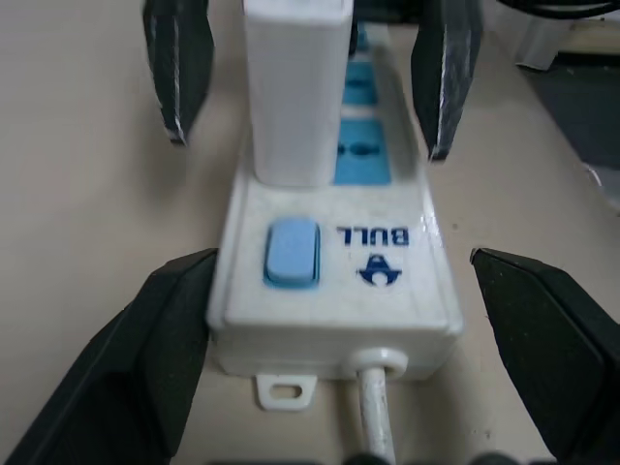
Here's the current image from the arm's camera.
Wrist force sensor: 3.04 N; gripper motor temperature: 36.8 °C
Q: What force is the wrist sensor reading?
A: The wrist force sensor reads 3.04 N.
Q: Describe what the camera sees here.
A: A white power strip with blue parts lies on a pale surface, with a white block-shaped item standing on top of it. Dark gripper parts come into view from the left and right sides. Some black cable is visible in the upper right.
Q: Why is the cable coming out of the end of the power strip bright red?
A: It isn't red; the cable is white.
Q: I'm wondering how far the spot at pixel (196, 310) is from the blue switch at pixel (292, 250).
A: Roughly 0.025 m
Q: Could you figure out which of the blue switch at pixel (292, 250) and the spot at pixel (110, 199) is farther away?
A: The spot at pixel (110, 199)
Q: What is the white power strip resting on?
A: The white power strip is resting on a pale, beige-looking flat surface.
